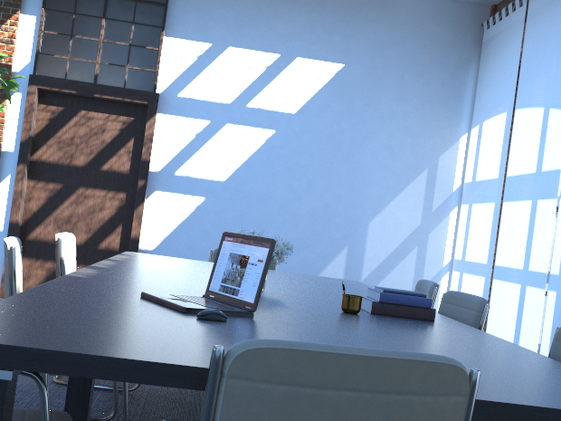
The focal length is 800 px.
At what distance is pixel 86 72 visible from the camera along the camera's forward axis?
8.77 meters

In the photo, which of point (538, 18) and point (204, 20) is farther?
point (204, 20)

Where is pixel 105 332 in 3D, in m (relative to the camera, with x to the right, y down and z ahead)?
(-0.44, 0.31, 2.02)

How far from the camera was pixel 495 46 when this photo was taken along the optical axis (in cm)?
869

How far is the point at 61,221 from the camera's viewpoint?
29.0 ft

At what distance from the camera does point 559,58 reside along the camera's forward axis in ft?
22.8

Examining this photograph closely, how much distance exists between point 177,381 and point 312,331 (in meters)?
0.96

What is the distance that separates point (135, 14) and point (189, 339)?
24.0 ft

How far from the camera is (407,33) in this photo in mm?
9163

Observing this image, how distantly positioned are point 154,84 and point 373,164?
2599 mm

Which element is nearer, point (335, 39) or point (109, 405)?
point (109, 405)

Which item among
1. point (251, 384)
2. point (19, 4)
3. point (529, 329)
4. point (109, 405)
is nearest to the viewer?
point (251, 384)

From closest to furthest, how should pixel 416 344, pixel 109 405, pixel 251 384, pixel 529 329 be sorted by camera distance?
1. pixel 251 384
2. pixel 416 344
3. pixel 109 405
4. pixel 529 329

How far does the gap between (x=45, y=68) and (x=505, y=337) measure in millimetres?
5522

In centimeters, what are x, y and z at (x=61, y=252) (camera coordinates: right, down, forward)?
(-135, 26, 492)

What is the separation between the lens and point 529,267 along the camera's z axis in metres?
6.96

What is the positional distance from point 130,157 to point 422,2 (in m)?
3.75

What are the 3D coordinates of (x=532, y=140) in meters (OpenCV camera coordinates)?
(2.30, -0.63, 7.30)

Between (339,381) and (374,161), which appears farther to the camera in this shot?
(374,161)

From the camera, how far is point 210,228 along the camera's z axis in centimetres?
892

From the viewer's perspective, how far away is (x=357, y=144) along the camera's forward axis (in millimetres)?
9091

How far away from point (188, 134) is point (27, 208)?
6.36 feet

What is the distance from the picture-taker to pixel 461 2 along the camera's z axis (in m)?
9.22
